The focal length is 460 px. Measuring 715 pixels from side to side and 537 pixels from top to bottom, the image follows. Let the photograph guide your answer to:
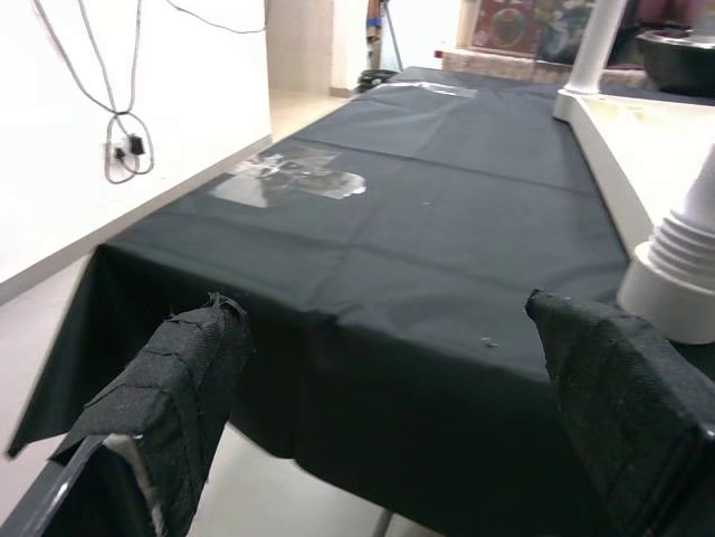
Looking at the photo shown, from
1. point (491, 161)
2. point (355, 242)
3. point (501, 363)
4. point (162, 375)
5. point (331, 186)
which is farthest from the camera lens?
point (491, 161)

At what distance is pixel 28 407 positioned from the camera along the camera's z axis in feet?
0.90

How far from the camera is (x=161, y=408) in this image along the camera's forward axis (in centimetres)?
6.5

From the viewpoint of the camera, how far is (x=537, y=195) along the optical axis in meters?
0.43

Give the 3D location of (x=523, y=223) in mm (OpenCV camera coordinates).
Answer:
(135, -39, 374)

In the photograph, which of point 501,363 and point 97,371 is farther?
point 97,371

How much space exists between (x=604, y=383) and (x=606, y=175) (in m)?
0.41

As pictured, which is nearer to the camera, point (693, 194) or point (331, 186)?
point (693, 194)

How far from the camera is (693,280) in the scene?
0.23 metres

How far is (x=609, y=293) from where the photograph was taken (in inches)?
11.56

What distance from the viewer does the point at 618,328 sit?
3.11 inches

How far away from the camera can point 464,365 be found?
0.23 meters

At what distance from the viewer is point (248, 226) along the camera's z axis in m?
0.34

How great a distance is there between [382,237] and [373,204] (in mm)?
58

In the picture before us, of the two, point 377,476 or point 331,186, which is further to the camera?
point 331,186

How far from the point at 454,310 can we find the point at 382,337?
0.05 metres

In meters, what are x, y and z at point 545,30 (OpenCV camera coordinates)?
(0.507, -0.655, 1.228)

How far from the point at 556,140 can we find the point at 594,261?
0.31 m

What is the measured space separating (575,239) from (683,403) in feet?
1.05

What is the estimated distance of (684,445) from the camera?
0.06 metres

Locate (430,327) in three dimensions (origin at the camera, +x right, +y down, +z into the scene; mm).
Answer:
(39, 32, 253)

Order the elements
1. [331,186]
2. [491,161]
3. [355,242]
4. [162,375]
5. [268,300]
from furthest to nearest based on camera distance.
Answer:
[491,161], [331,186], [355,242], [268,300], [162,375]
